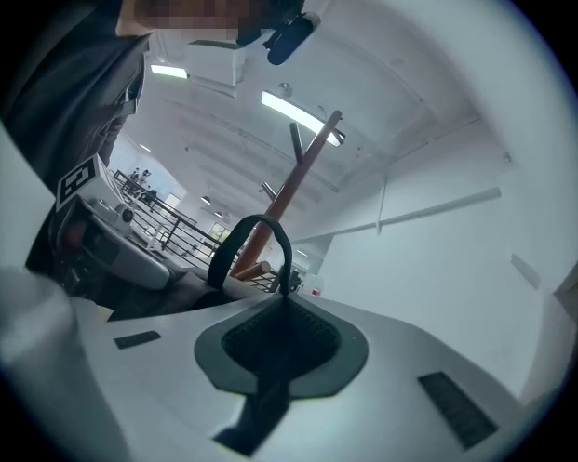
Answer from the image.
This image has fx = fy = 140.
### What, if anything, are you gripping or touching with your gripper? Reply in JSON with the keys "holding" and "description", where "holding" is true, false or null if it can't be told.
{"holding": null, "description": "a pale surface with a dark padded piece and a black loop is right in front of the camera, but no grip on it can be made out"}

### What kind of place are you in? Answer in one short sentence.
You're indoors in a large room with white walls, a high white ceiling and bright strip lights.

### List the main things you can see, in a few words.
Black loop, dark padded piece, pale surface, brown wooden pole with pegs, ceiling lights, person in dark clothing, black-and-white marker

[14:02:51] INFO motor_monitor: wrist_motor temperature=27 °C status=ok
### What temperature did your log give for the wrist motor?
27 °C

### How far is the spot at pixel 371,233 from me, looking through this camera, in m? Leave out the unit.
1.66

### What's the range from the camera to the spot at pixel 245,111, in m? Leave out the unit.
2.15

### Is the spot at pixel 364,283 nearer to the camera than the pole seen at 300,175, or the other way round?
pole seen at 300,175

### Range to the spot at pixel 201,111, in m? Leave out the unit.
2.39

